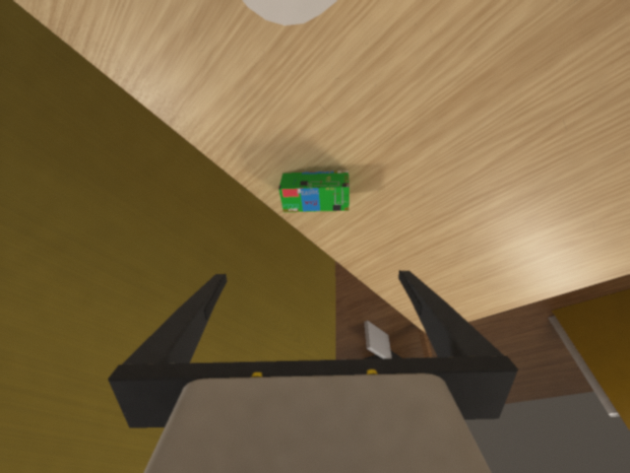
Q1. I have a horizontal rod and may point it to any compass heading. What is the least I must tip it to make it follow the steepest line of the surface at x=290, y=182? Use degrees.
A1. 90°

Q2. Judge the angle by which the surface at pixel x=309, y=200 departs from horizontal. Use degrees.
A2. 0°

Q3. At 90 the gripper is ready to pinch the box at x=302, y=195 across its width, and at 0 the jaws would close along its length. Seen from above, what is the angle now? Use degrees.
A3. 4°

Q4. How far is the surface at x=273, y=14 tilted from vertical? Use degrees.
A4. 90°

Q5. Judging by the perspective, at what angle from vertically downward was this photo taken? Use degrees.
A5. 44°

